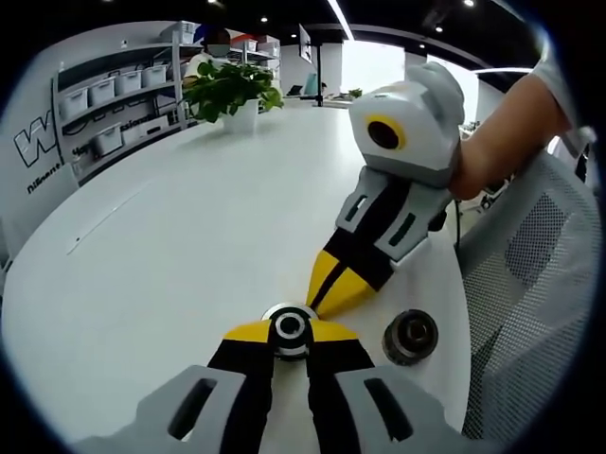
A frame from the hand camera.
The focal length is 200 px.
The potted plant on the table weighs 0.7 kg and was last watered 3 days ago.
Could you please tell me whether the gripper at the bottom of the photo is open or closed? The gripper is nearly closed, with its tips on either side of a round metal part.
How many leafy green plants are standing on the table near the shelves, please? There is one leafy green plant on the table near the shelves.
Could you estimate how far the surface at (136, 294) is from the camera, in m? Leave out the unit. 0.150
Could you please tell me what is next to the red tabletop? The tabletop is actually white rather than red, and a grey mesh chair is next to it.
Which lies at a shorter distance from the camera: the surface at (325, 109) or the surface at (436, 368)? surface at (436, 368)
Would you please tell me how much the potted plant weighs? The potted plant weighs 0.7 kg.
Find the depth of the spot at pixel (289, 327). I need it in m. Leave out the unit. 0.126
